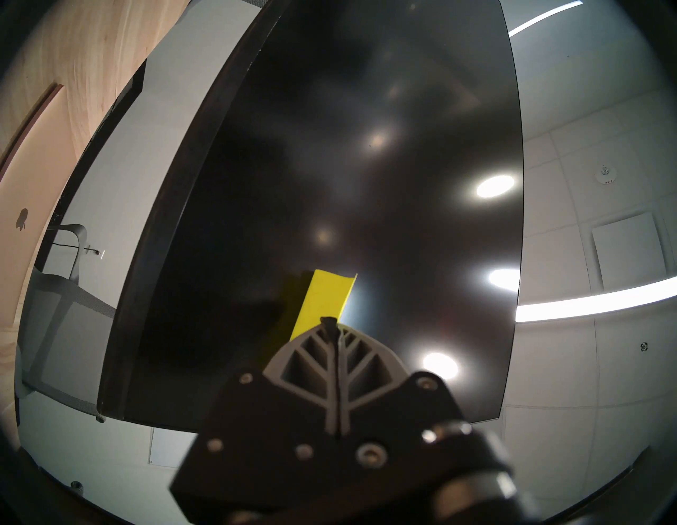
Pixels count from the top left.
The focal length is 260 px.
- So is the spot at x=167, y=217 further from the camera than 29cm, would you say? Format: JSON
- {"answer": false}
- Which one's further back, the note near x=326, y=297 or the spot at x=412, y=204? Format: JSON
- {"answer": "spot at x=412, y=204"}
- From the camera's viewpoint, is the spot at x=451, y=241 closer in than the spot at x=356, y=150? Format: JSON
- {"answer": false}
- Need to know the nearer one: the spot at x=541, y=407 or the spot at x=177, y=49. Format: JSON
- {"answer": "spot at x=541, y=407"}
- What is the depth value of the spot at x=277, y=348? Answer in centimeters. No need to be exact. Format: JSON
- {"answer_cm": 14}
